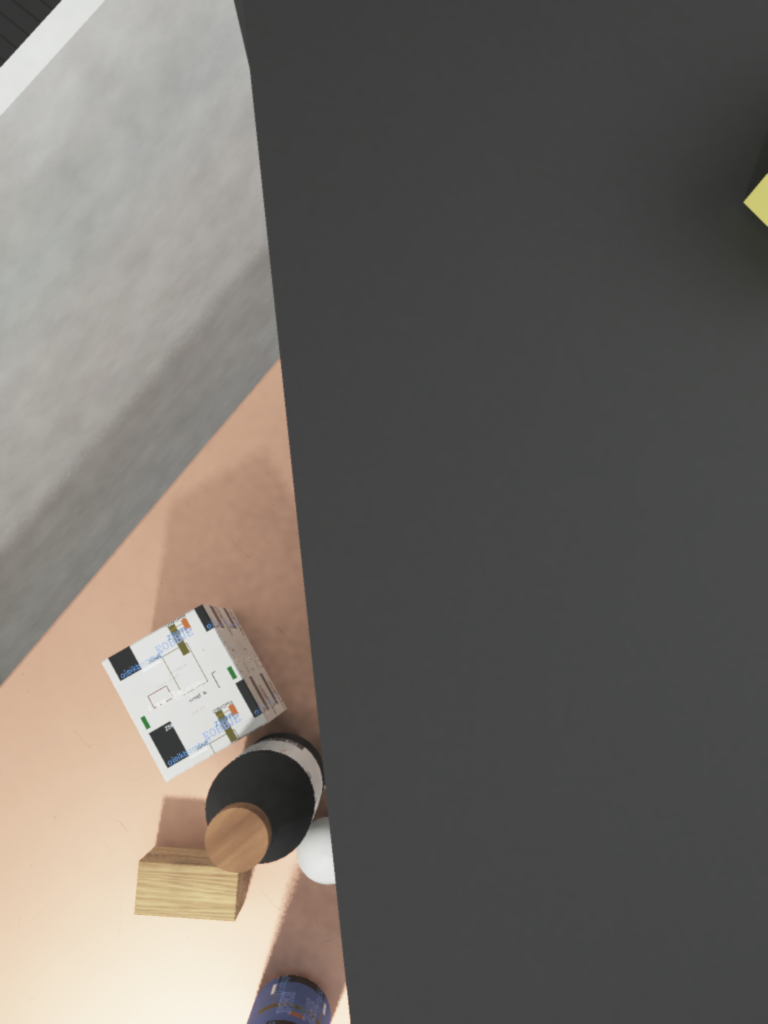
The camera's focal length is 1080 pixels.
- closer to camera (the bottle located at x=263, y=802 vs the block located at x=187, y=886): the bottle
- dist the point at x=310, y=828 to the block located at x=187, y=886: 8.5 cm
- shallower of the point at x=307, y=736 and the box located at x=194, y=688: the box located at x=194, y=688
- which nearer the point at x=174, y=85 vs the point at x=365, y=904: the point at x=365, y=904
- depth reading for the point at x=310, y=828: 70.5 cm
